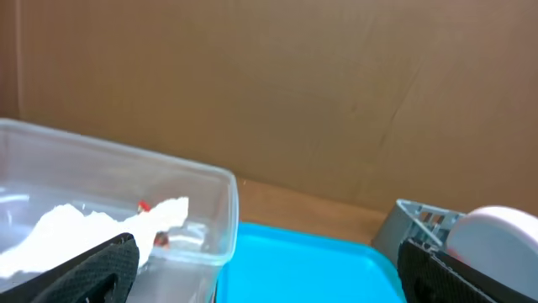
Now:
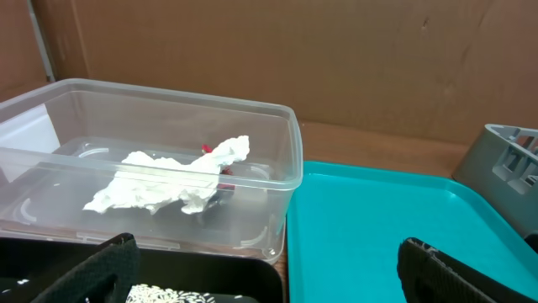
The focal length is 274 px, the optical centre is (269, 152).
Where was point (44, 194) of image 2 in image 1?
out of view
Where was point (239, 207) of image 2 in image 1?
[169, 277]
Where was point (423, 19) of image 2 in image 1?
[352, 105]
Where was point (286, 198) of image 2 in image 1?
[216, 270]
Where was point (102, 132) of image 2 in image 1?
[25, 177]
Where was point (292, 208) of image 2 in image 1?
[224, 273]
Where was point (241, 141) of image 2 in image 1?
[181, 204]
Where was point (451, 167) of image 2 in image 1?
[372, 234]
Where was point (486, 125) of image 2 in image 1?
[397, 200]
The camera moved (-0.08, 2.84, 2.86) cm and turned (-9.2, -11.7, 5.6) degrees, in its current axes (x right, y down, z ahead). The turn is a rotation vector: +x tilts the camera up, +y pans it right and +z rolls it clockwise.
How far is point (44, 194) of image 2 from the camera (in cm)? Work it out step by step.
Match in image 1: out of view, so can't triangulate
Depth: about 26.2 cm
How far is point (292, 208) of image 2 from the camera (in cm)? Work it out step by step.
Match in image 1: (224, 273)
Lens distortion: small
With the camera's turn undone = (224, 273) rotated by (9.2, 11.7, -5.6) degrees = (290, 224)
Disparity in y = 224 - 208 = 16 px
Pixels from centre = 224 - 152 = 72 px
Depth = (focal length * move down - pixels from centre * move ahead) / disparity = (274 * 2.84 - 72 * 2.86) / 16 = (778.16 - 205.92) / 16 = 572.24 / 16 = 35.8 cm
